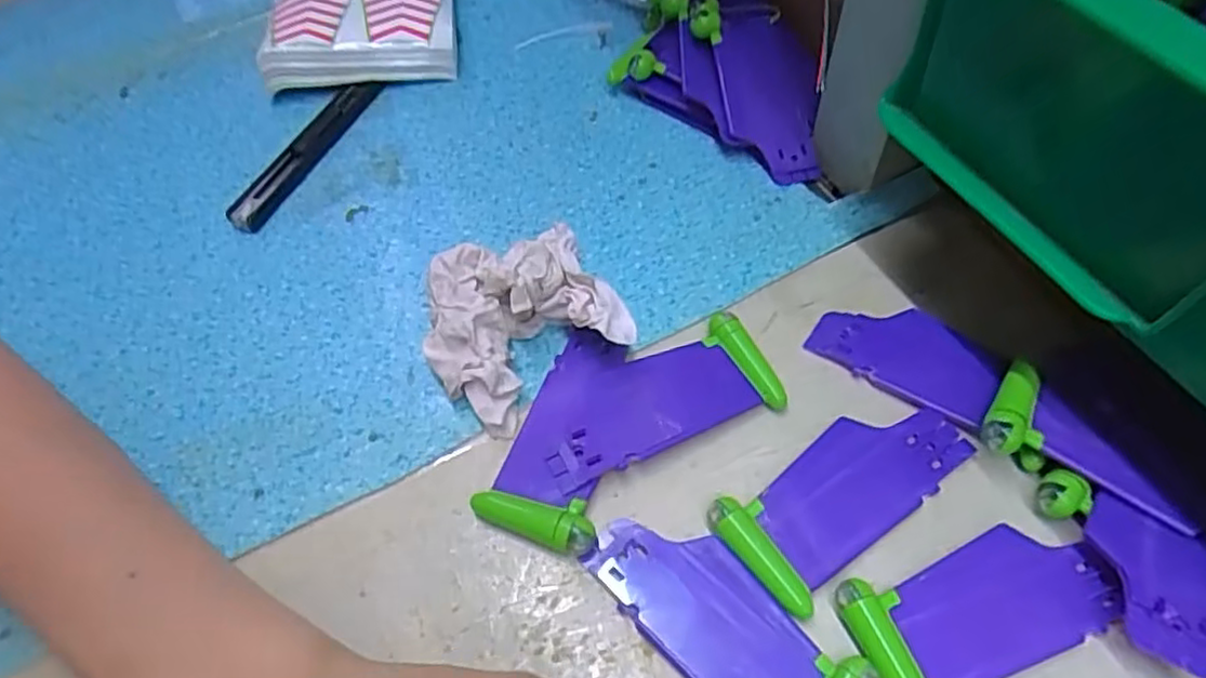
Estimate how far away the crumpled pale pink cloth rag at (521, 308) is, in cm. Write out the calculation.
Opposite edges: (450, 398), (607, 282)
Real size ~ 7.4 cm
Apparent size = sqrt((607 - 450)**2 + (398 - 282)**2) = 195 px
Focal length ~ 740 px
Depth = focal length * real size / apparent size = 740 * 7.4 / 195 = 28.1 cm
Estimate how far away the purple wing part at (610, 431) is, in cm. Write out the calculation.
Opposite edges: (476, 517), (742, 322)
Real size ~ 12.1 cm
Apparent size = sqrt((742 - 476)**2 + (517 - 322)**2) = 330 px
Depth = focal length * real size / apparent size = 740 * 12.1 / 330 = 27.1 cm
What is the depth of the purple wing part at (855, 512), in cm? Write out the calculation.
Opposite edges: (937, 412), (763, 586)
Real size ~ 8.4 cm
Apparent size = sqrt((937 - 763)**2 + (586 - 412)**2) = 246 px
Depth = focal length * real size / apparent size = 740 * 8.4 / 246 = 25.3 cm
